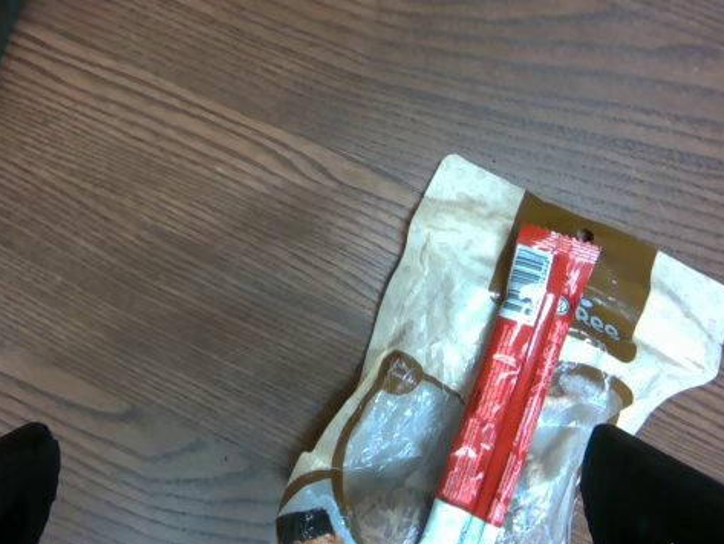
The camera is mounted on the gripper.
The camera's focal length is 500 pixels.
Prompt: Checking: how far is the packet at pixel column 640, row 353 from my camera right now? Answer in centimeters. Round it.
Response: 22 centimetres.

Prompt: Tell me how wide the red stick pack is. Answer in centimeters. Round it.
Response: 3 centimetres.

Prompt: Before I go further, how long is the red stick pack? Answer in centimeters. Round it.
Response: 12 centimetres.

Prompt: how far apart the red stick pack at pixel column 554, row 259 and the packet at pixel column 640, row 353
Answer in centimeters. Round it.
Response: 6 centimetres.

